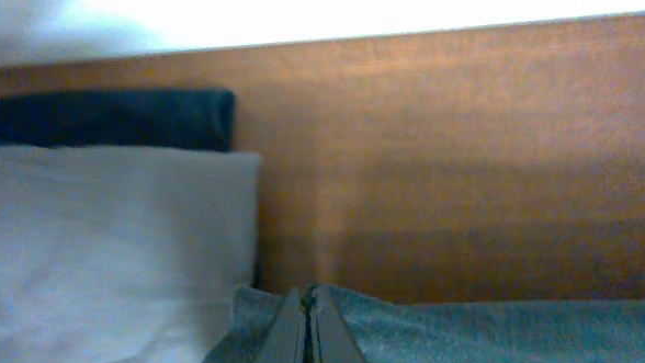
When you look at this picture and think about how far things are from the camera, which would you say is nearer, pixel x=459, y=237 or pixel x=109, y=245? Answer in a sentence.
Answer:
Pixel x=109, y=245 sits closer.
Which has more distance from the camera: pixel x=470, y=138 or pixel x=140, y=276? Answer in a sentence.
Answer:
It's pixel x=470, y=138.
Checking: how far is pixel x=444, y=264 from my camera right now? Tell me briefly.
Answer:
Approximately 24.8 centimetres.
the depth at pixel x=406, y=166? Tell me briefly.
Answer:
Looks like 25.9 centimetres.
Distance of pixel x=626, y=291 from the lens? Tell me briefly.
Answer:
Around 24.0 centimetres.
